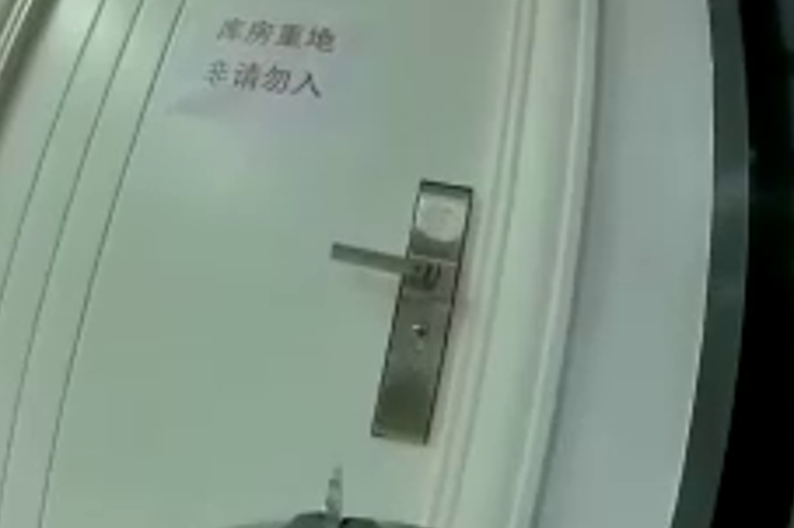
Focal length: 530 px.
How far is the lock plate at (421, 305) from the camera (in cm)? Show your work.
True size: about 34.0 cm
Edge pixels: (400, 438), (447, 187)
Size in pixels = sqrt((447 - 400)^2 + (438 - 187)^2) = 255 px
Depth = focal length * true size / size in pixels = 530 * 34.0 / 255 = 70.7 cm
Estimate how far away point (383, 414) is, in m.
0.65
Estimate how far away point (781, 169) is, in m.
0.56
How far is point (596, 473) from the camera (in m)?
0.59
